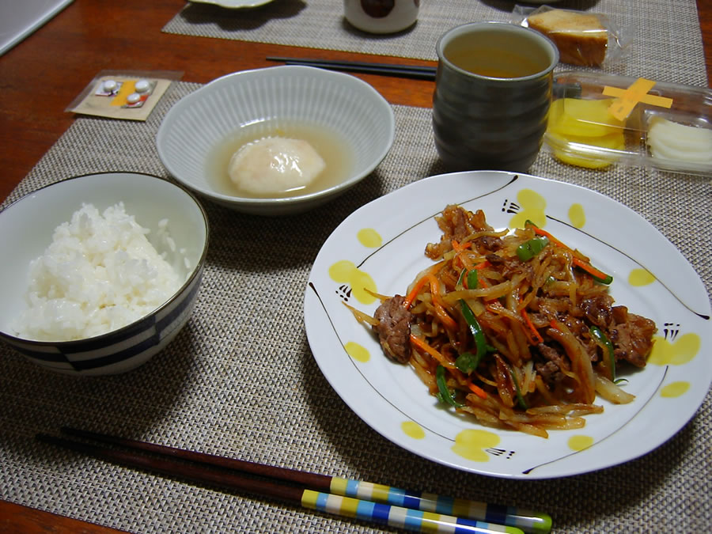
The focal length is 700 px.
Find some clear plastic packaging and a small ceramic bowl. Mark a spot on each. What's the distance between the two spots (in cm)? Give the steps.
Clear plastic packaging: at (577, 34), depth ≈ 54.1 cm
Small ceramic bowl: at (274, 113), depth ≈ 50.4 cm
Difference in the image plane ≈ 23.8 cm
Depth difference = 54.1 - 50.4 = 3.7 cm
Distance = √(difference in the image plane² + depth difference²) = √(23.8² + 3.7²) = 24.1 cm
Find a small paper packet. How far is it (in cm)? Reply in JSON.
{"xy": [124, 94], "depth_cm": 54.2}
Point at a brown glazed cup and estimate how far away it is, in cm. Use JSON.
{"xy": [491, 95], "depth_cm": 40.3}
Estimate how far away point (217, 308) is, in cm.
40.9
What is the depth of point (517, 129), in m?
0.42
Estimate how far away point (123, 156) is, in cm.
50.0
